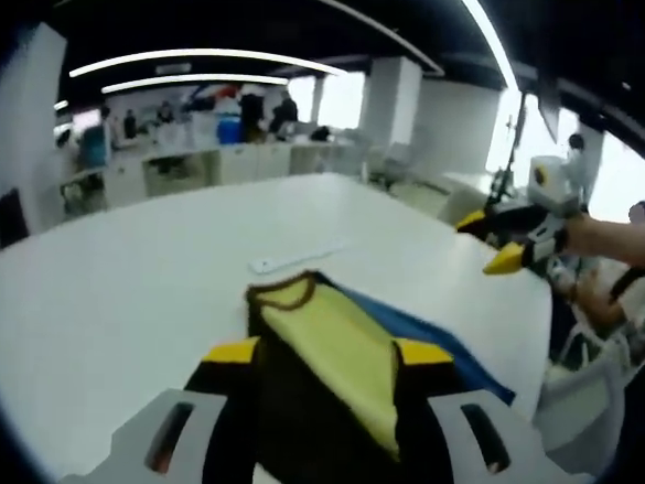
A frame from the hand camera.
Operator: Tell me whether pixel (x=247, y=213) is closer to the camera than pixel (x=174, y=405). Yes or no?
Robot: no
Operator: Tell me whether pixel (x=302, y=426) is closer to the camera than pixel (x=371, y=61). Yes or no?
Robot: yes
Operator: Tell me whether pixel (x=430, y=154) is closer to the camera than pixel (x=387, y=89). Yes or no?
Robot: no
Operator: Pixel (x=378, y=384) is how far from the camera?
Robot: about 26.8 cm
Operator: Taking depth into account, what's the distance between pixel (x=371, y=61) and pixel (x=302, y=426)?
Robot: about 532.8 cm
